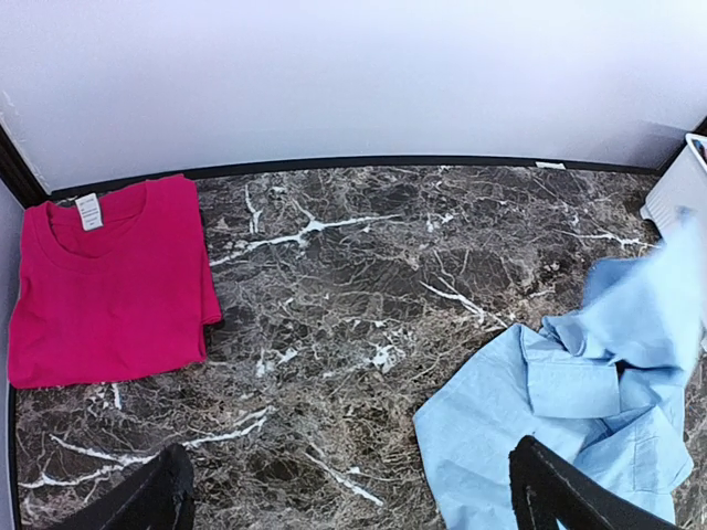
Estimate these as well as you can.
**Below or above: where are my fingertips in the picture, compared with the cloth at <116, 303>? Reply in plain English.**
The fingertips appear below the cloth at <116, 303> in the picture.

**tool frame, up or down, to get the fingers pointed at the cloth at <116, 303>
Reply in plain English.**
It's down in the gripper's frame.

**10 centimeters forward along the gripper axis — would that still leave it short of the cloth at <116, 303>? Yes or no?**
yes

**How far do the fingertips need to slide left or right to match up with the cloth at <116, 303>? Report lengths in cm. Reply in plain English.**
Looks like 22 centimeters to the left.

